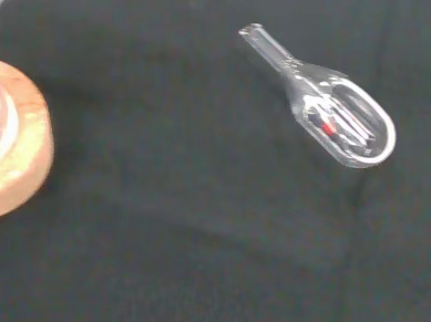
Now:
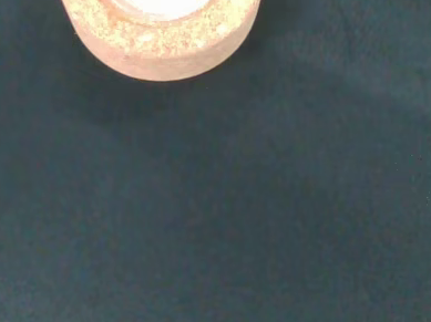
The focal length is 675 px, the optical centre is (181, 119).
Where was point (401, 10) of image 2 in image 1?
[160, 147]
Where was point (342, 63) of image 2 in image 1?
[119, 191]
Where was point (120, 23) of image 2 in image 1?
out of view
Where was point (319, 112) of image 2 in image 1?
[104, 230]
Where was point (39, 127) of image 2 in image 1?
out of view
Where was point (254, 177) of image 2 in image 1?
[54, 288]
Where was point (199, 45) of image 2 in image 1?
out of view
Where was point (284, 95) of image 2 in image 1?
[75, 220]
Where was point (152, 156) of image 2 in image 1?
out of view
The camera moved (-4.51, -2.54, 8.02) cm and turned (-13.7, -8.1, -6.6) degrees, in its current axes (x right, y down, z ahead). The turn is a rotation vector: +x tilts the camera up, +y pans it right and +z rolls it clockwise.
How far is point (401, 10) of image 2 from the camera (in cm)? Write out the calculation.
In image 1: (160, 147)
Lens distortion: small
With the camera's turn undone = (160, 147) rotated by (13.7, 8.1, 6.6) degrees = (263, -13)
Shift in x = 263 - 401 = -138 px
Pixels from centre = 263 - 181 = 82 px
Depth = (focal length * move right - pixels from centre * move ahead) / shift = (675 * (-4.51) - 82 * 8.02) / (-138) = (-3044.25 - 657.64) / (-138) = -3701.89 / (-138) = 26.8 cm
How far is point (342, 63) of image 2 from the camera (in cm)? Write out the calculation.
In image 1: (119, 191)
Lens distortion: small
With the camera's turn undone = (119, 191) rotated by (13.7, 8.1, 6.6) degrees = (216, 27)
Shift in x = 216 - 342 = -126 px
Pixels from centre = 216 - 181 = 35 px
Depth = (focal length * move right - pixels from centre * move ahead) / shift = (675 * (-4.51) - 35 * 8.02) / (-126) = (-3044.25 - 280.7) / (-126) = -3324.95 / (-126) = 26.4 cm
